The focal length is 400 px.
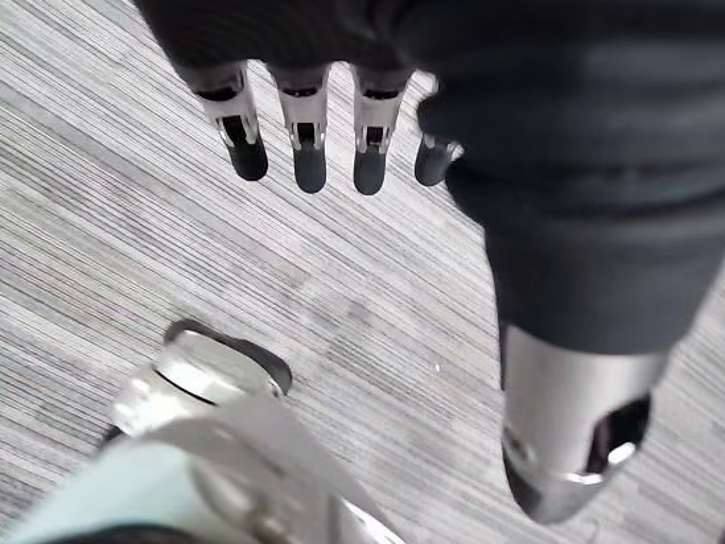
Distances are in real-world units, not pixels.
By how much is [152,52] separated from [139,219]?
222 mm

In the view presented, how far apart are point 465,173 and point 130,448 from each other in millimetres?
136

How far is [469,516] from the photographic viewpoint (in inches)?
24.25

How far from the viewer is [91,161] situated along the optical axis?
496 millimetres

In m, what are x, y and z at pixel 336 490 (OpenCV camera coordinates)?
(-0.012, 0.101, 0.182)

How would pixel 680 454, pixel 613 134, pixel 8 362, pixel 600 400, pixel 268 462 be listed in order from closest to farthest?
pixel 613 134 → pixel 600 400 → pixel 268 462 → pixel 8 362 → pixel 680 454

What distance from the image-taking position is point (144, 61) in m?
0.523

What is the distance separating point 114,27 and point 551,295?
654mm

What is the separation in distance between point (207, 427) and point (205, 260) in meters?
0.406

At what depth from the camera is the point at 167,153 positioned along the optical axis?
52.3 centimetres

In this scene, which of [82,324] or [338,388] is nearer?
[82,324]

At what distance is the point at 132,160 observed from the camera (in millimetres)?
510

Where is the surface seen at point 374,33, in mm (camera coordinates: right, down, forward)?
(2, -41, 70)

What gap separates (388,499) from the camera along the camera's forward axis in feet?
1.901

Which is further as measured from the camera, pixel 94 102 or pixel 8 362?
pixel 94 102

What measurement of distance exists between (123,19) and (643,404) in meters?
0.671

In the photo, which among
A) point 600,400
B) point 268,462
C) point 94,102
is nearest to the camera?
point 600,400

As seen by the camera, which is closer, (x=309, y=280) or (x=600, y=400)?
(x=600, y=400)

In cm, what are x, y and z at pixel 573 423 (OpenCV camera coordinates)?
(4.1, 2.9, 7.8)

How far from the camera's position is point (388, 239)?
608mm

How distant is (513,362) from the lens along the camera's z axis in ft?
0.265

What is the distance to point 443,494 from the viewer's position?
1.984 feet
